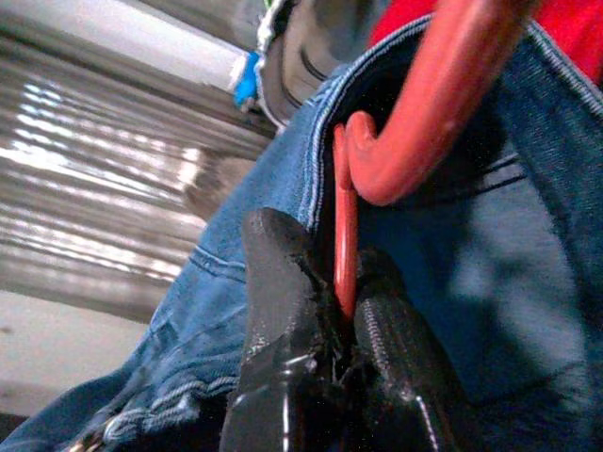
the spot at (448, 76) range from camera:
4.8 cm
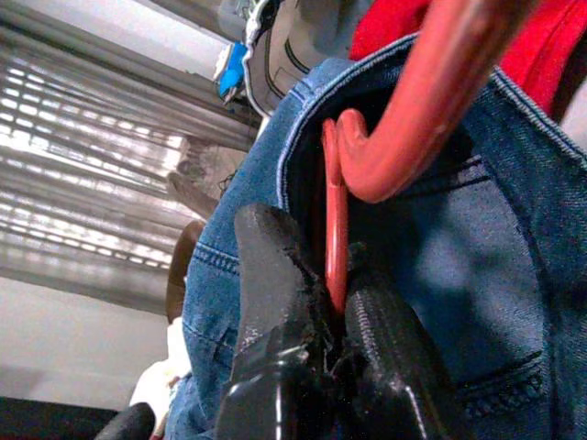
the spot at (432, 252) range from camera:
14.8 cm
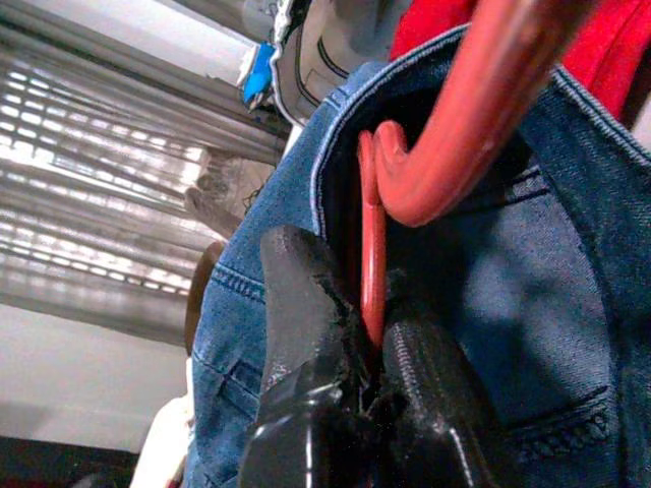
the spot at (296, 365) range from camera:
5.8 cm
